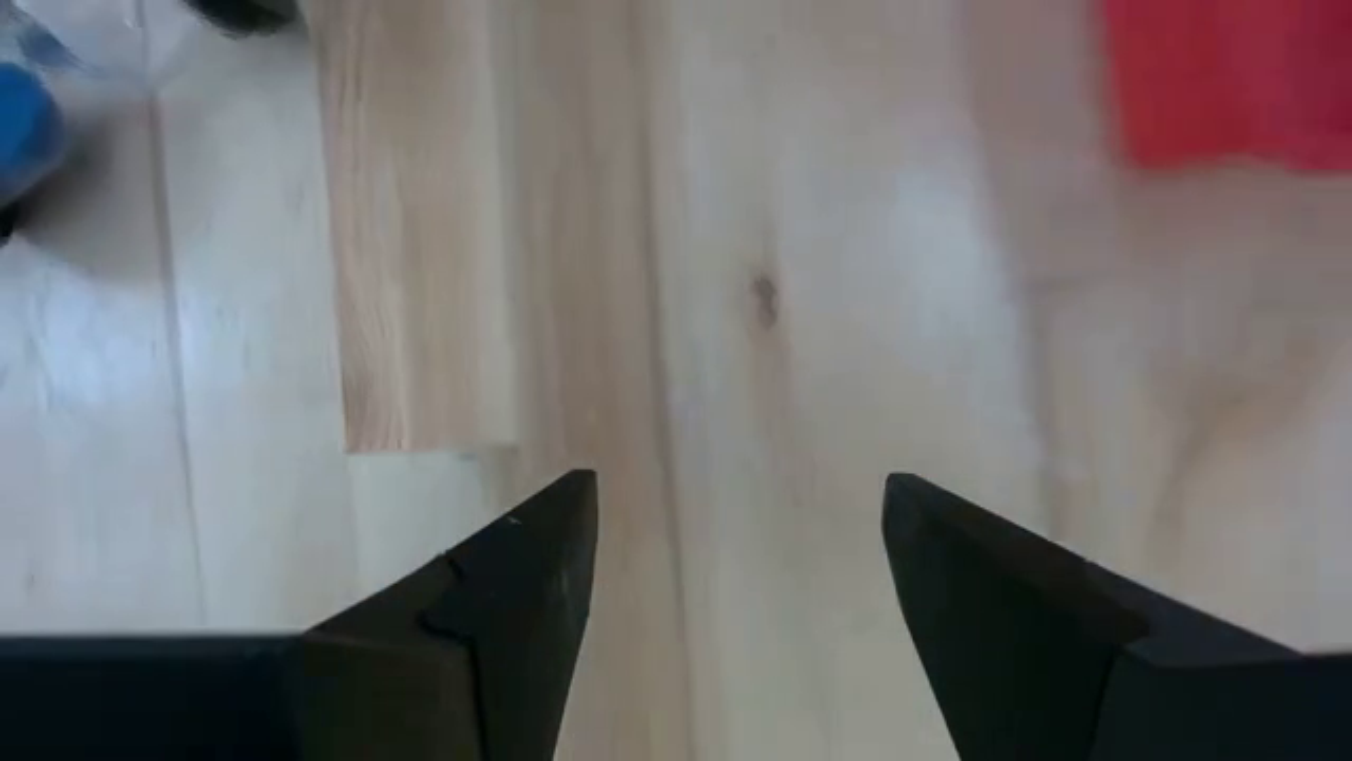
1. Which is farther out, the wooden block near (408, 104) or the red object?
the wooden block
